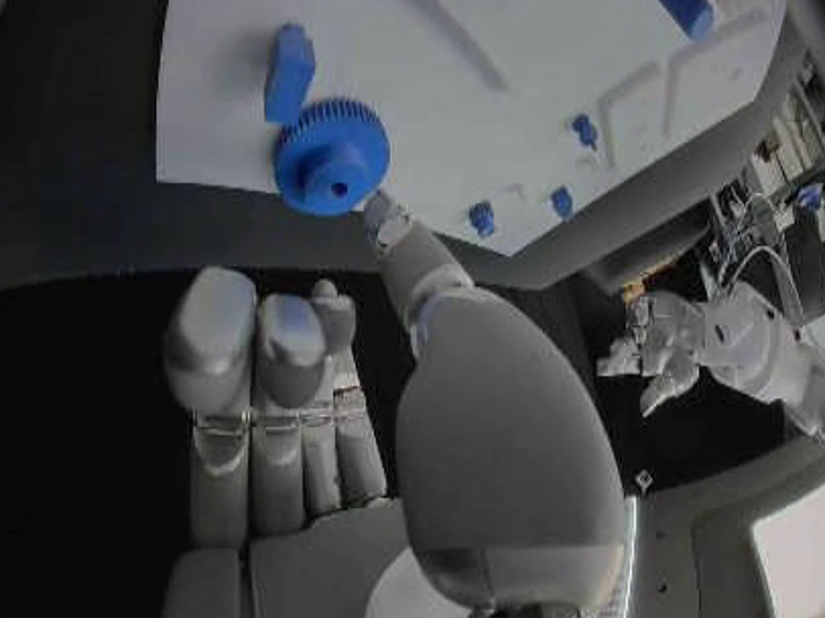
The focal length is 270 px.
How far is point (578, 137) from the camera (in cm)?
15.5
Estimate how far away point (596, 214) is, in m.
0.309
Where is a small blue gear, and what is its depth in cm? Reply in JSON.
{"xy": [336, 153], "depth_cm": 11.0}
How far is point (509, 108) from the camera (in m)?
0.126
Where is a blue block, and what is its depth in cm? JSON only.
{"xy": [293, 55], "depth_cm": 6.2}
